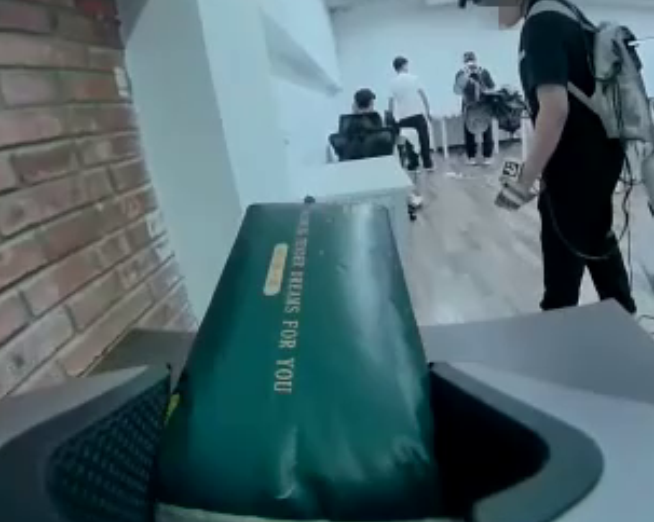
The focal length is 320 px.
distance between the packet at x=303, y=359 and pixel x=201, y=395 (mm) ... 33
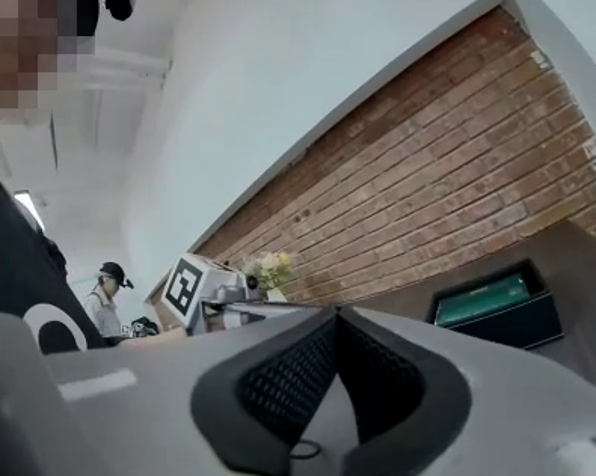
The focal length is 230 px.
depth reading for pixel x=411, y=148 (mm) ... 648
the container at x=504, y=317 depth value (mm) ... 237
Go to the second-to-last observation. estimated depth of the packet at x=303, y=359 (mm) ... 101
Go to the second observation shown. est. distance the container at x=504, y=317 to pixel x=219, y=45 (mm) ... 1552
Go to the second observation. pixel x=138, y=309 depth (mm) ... 3183
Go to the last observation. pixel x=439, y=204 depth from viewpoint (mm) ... 638
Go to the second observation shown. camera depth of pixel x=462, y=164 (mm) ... 557
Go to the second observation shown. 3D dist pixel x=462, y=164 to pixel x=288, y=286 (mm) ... 1000
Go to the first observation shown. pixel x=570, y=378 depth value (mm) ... 334
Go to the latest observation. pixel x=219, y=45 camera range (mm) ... 975
